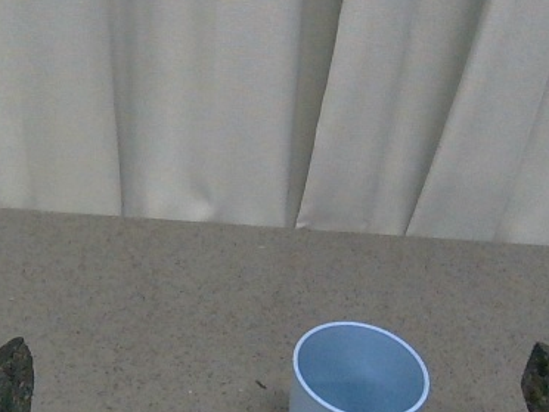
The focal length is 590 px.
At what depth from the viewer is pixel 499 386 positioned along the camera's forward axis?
49.2cm

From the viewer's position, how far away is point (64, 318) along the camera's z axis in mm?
501

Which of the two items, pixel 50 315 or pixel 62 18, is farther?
pixel 62 18

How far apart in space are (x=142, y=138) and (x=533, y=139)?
40.9 centimetres

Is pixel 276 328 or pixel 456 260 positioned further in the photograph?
pixel 456 260

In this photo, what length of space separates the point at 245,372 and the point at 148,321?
10.4cm

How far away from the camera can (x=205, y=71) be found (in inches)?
22.97

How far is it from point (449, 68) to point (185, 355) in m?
0.373

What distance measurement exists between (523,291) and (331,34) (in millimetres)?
321

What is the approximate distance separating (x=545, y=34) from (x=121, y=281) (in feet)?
1.480

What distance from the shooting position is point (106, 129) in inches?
23.71

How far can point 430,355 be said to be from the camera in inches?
20.28

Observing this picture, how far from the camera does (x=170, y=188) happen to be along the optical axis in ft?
2.126

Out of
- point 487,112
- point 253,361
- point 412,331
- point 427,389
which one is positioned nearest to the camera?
point 427,389

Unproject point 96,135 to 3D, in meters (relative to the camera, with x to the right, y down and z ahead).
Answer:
(-0.185, -0.074, 0.605)

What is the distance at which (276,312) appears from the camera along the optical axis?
54.2cm

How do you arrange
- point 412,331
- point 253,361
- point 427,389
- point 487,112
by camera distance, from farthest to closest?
point 487,112 → point 412,331 → point 253,361 → point 427,389

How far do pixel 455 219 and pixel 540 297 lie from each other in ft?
0.388

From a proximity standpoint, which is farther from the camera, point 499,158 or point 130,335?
point 499,158

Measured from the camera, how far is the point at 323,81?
60.5 cm

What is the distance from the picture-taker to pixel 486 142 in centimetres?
61.8

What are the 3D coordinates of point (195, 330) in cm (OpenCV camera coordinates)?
(-6.9, 10.9, 50.6)

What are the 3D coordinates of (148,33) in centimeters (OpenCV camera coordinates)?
(-12.1, -16.4, 56.7)
